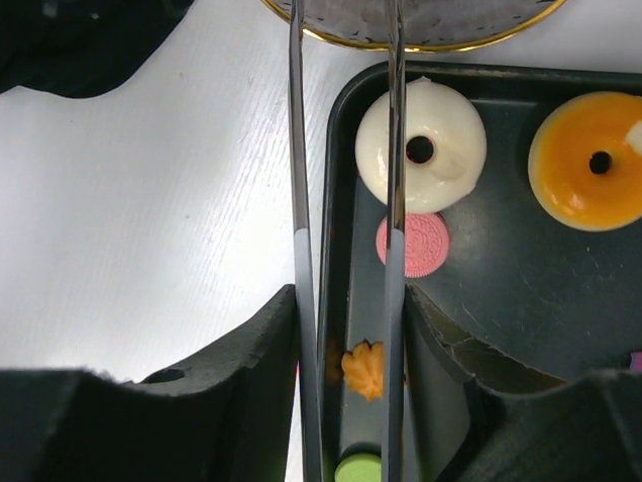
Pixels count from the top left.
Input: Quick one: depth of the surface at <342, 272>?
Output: 27.5 cm.
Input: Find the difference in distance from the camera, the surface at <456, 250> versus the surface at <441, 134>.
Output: 4.3 cm.
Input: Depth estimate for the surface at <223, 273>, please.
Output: 29.9 cm.
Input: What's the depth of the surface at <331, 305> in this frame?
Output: 27.3 cm.
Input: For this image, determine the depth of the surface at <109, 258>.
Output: 31.3 cm.
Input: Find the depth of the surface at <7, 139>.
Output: 30.5 cm.
